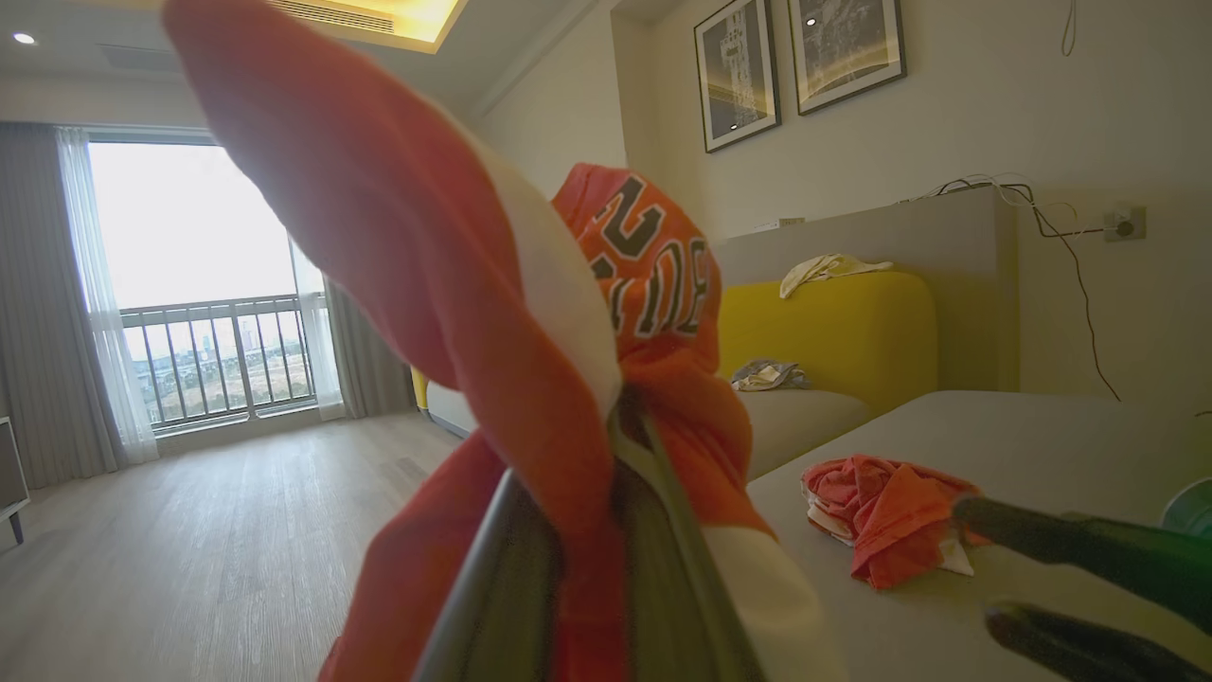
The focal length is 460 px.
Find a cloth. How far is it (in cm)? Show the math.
Pixel: (882, 500)
Edges: (809, 516), (953, 529)
Size in the image = √((953 − 809)² + (529 − 516)²) = 145 px
Real size ≈ 14.6 cm
Distance = focal length × real size / size in the image = 460 × 14.6 / 145 = 46.3 cm
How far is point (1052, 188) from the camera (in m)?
1.223
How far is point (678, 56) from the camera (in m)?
2.079
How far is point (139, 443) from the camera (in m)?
2.342
